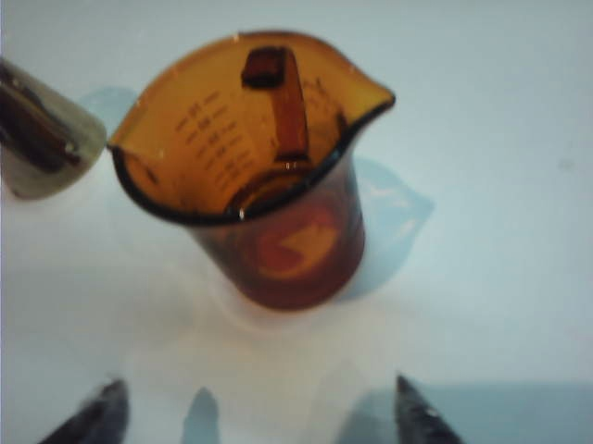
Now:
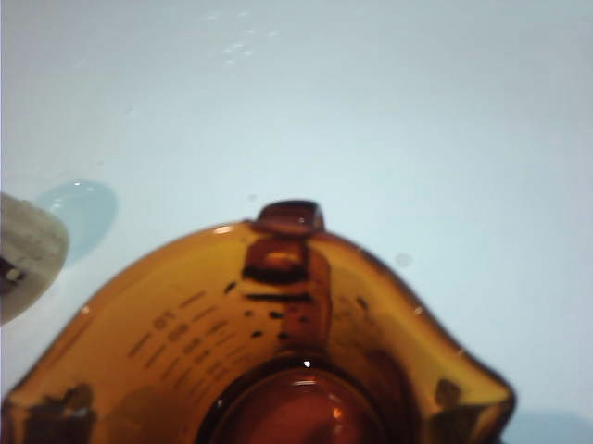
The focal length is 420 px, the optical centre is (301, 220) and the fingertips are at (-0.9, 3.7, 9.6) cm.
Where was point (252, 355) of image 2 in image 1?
[255, 162]
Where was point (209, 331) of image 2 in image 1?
[224, 129]
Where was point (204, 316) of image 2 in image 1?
[220, 114]
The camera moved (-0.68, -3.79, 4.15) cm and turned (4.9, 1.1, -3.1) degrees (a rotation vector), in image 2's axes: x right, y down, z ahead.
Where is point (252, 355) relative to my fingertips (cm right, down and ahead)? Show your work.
In image 1: (255, 162)
Lens distortion: small
Without the rotation = (255, 162) rotated by (-4.9, -1.1, 3.1) degrees = (249, 196)
Disparity in y = 196 - 355 = -159 px
Pixels from centre = 196 - 220 = -24 px
Depth = (focal length * move down - pixels from centre * move ahead) / disparity = (420 * (-3.79) - (-24) * 4.15) / (-159) = (-1591.8 - (-99.6)) / (-159) = -1492.2 / (-159) = 9.4 cm
Right of the camera = (x - centre x) * depth / focal length = (252 - 301) * 9.4 / 420 = -1.1 cm
Down from the camera = (y - centre y) * depth / focal length = (355 - 220) * 9.4 / 420 = 3.0 cm
Offset = (right, down, depth) - fingertips = (-1.1, 3.0, 9.4) - (-0.9, 3.7, 9.6) = (-0.2, -0.7, -0.2) cm
Between the fingers? yes
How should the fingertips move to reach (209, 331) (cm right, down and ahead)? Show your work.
In image 1: (224, 129)
Lens distortion: small
Without the rotation = (224, 129) rotated by (-4.9, -1.1, 3.1) degrees = (221, 162)
Disparity in y = 162 - 331 = -169 px
Pixels from centre = 162 - 220 = -58 px
Depth = (focal length * move down - pixels from centre * move ahead) / disparity = (420 * (-3.79) - (-58) * 4.15) / (-169) = (-1591.8 - (-240.7)) / (-169) = -1351.1 / (-169) = 8.0 cm
Right of the camera = (x - centre x) * depth / focal length = (209 - 301) * 8.0 / 420 = -1.8 cm
Down from the camera = (y - centre y) * depth / focal length = (331 - 220) * 8.0 / 420 = 2.1 cm
Offset = (right, down, depth) - fingertips = (-1.8, 2.1, 8.0) - (-0.9, 3.7, 9.6) = (-0.9, -1.6, -1.6) cm
Between the fingers? no
